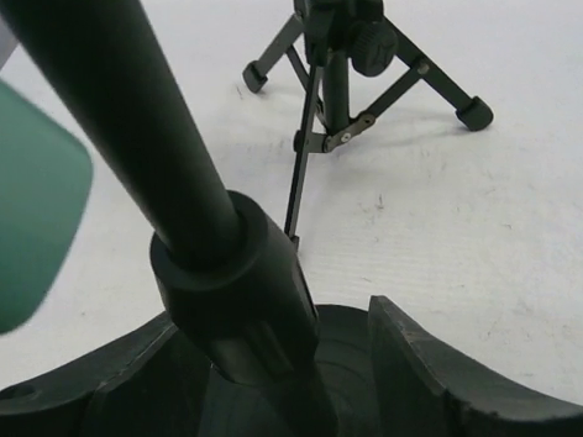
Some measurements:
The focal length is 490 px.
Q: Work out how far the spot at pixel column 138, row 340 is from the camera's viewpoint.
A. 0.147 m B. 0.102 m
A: B
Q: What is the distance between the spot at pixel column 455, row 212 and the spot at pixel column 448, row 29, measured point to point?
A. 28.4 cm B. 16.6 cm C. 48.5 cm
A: B
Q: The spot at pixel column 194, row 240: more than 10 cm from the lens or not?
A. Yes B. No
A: B
